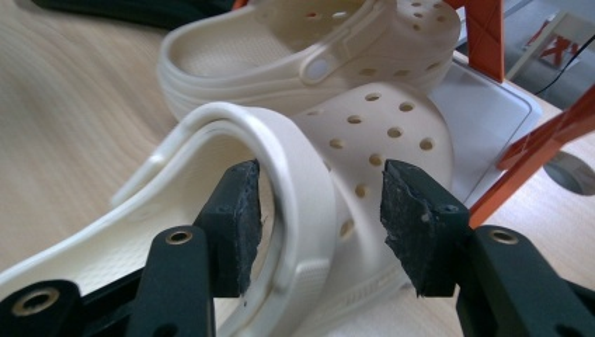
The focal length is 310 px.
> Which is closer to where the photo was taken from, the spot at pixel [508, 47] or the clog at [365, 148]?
the clog at [365, 148]
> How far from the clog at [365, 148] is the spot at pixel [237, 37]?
14.1 centimeters
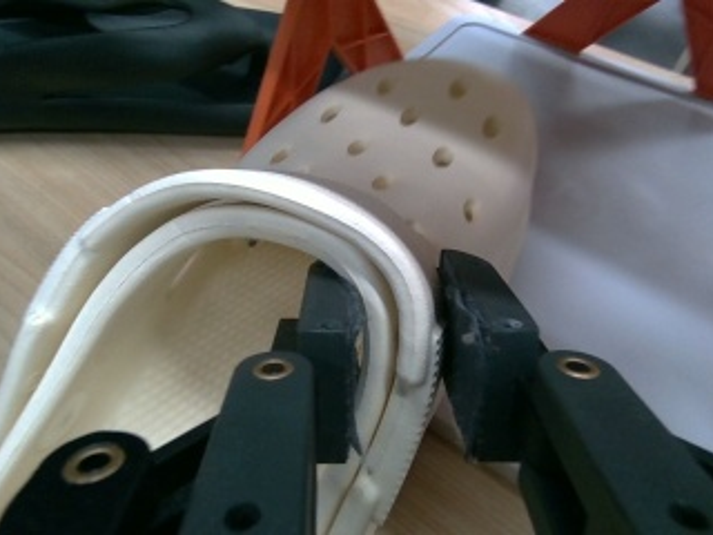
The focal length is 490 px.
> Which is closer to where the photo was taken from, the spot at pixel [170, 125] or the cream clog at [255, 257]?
the cream clog at [255, 257]
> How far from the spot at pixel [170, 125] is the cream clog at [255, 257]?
15.5 centimeters
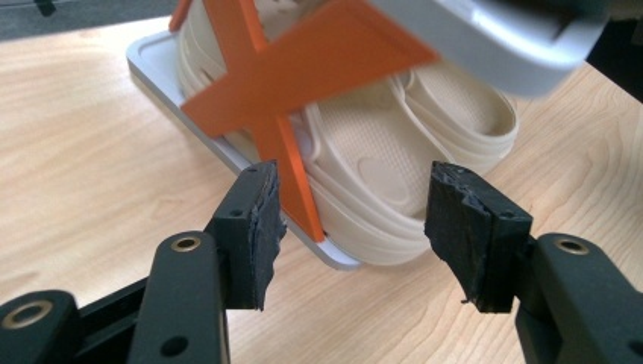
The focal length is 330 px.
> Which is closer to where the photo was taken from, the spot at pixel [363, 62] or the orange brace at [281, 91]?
the spot at pixel [363, 62]
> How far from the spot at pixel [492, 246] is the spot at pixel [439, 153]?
15.1 centimeters
